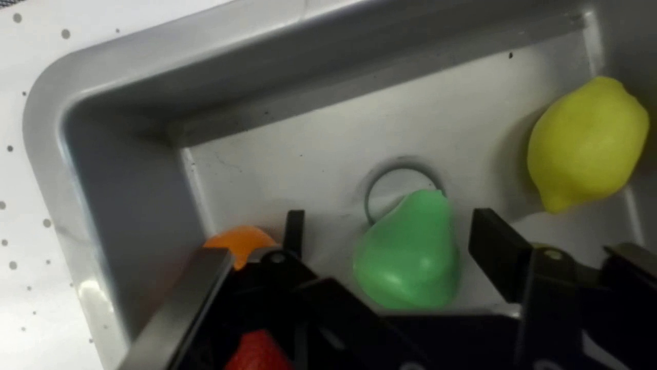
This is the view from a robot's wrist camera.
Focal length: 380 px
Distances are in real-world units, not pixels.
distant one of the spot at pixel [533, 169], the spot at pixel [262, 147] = the spot at pixel [262, 147]
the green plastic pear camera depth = 13.7 cm
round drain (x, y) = [392, 192]
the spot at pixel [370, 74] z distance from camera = 16.8 cm
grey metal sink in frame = yes
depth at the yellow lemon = 13.3 cm
